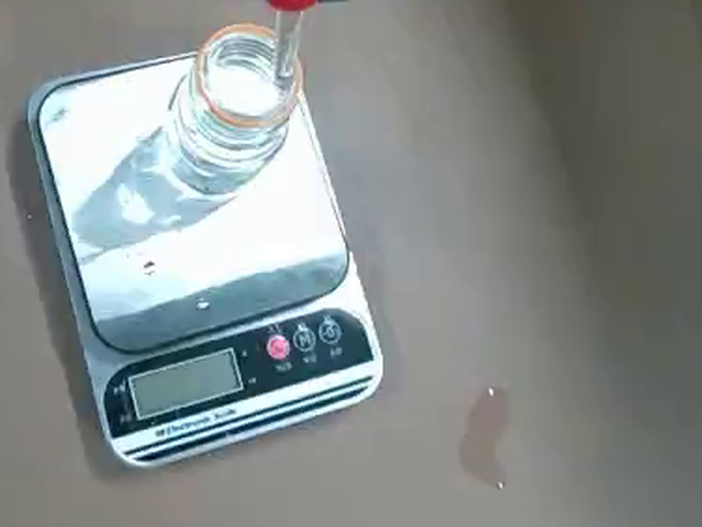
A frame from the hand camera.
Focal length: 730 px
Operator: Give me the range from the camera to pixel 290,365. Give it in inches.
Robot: 14.8 inches
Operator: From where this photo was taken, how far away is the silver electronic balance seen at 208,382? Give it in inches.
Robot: 14.2 inches
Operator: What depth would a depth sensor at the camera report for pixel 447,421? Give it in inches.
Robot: 16.5 inches
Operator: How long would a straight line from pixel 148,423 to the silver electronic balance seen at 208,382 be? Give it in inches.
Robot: 1.4 inches
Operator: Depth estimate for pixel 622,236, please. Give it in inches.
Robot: 18.6 inches
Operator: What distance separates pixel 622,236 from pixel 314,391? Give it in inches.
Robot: 8.8 inches
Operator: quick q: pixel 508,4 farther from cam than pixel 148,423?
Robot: Yes
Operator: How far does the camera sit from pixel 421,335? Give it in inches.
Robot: 16.6 inches
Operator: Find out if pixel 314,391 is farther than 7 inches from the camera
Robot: Yes
